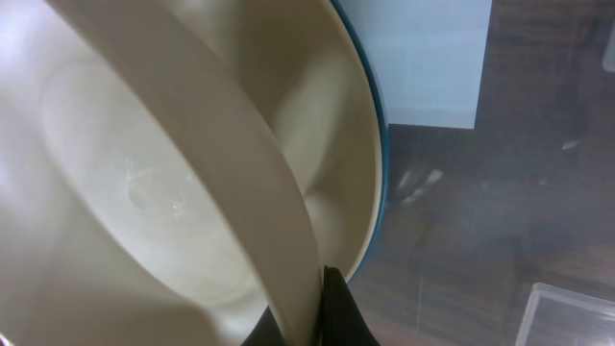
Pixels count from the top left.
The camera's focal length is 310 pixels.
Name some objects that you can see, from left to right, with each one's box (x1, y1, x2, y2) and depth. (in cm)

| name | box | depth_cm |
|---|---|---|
| white paper sheet | [340, 0, 491, 129] | 14.9 |
| clear plastic container | [515, 284, 615, 346] | 15.7 |

